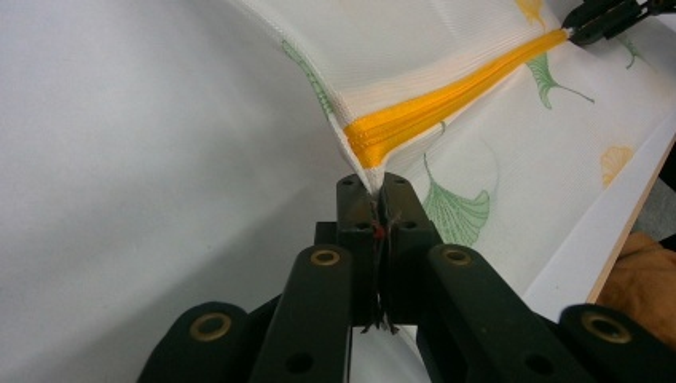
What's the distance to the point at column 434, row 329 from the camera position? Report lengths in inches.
approximately 2.7 in

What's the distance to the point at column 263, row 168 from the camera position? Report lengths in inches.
approximately 5.4 in

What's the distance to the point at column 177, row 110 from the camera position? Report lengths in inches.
approximately 5.2 in

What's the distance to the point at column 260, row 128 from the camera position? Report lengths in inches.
approximately 5.7 in

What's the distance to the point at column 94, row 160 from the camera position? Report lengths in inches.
approximately 4.5 in

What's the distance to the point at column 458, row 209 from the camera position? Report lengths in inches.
approximately 6.8 in

